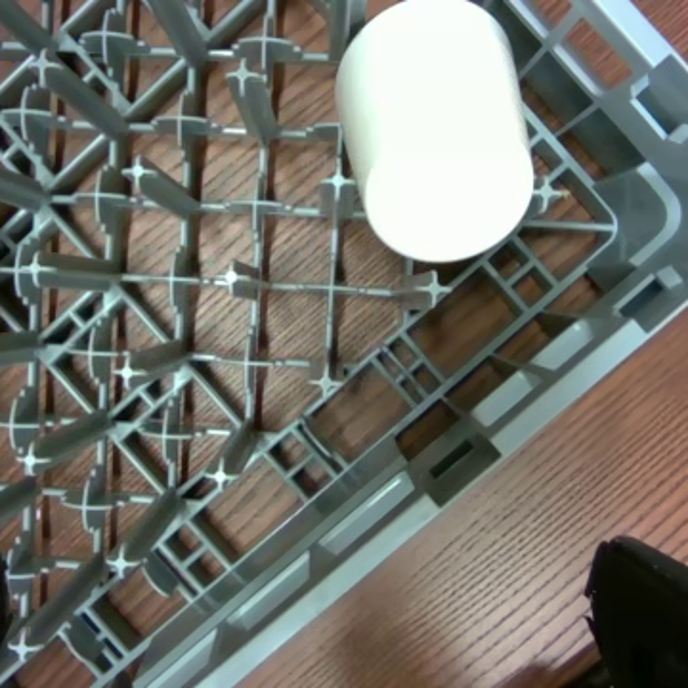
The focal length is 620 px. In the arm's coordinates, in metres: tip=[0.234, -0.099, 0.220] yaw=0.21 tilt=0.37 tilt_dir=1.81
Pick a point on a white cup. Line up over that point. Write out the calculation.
White cup: at (429, 94)
Going straight down, the gripper lands at: (305, 383)
Gap right in the image ≈ 0.042 m
Gap up in the image ≈ 0.112 m
Image right, in the arm's axes = (cos(yaw), sin(yaw)) = (cos(0.21), sin(0.21)) = (0.978, 0.208)
Image up, in the arm's axes = (-sin(yaw), cos(yaw)) = (-0.208, 0.978)
Move = gap right * image right + gap up * image up = 0.042 * (0.978, 0.208) + 0.112 * (-0.208, 0.978) = (0.018, 0.118) m
Target = tip + move = (0.234, -0.099) + (0.018, 0.118) = (0.252, 0.019) m
Distance to move = sqrt(0.018^2 + 0.118^2) = 0.119 m
Lined up before moving (within 0.02 m)? 0.119 >= 0.02, so no
